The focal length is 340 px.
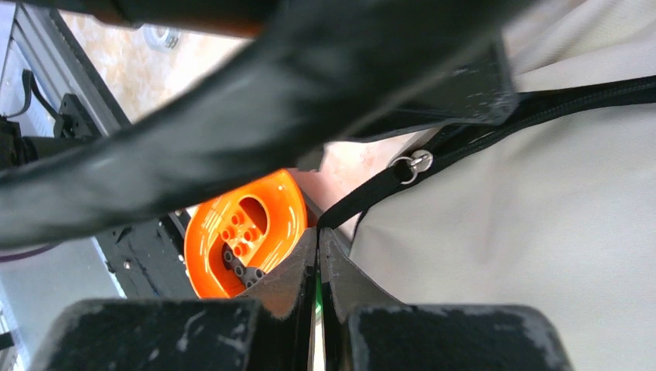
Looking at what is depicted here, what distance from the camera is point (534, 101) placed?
0.15 meters

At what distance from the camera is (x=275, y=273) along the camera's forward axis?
0.09 meters

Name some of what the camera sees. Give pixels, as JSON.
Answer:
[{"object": "silver ring", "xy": [418, 162]}]

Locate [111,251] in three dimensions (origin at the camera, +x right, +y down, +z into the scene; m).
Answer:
(-0.258, 0.076, 0.393)

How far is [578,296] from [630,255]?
0.03m

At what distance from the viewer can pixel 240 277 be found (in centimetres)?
27.2

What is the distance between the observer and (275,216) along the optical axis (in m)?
0.23

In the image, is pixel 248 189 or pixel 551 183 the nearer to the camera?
pixel 551 183

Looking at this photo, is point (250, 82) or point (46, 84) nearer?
point (250, 82)

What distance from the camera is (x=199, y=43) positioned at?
0.965 ft

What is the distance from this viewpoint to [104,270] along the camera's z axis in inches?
16.19

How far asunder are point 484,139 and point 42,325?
0.69m

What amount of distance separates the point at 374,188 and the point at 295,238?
0.207ft

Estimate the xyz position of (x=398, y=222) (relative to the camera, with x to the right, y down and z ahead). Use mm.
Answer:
(42, 21, 201)

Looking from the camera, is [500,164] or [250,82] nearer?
[250,82]

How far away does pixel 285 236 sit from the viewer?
0.23 meters

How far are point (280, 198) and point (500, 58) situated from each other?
15.4 centimetres

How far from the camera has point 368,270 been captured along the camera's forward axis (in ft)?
0.69
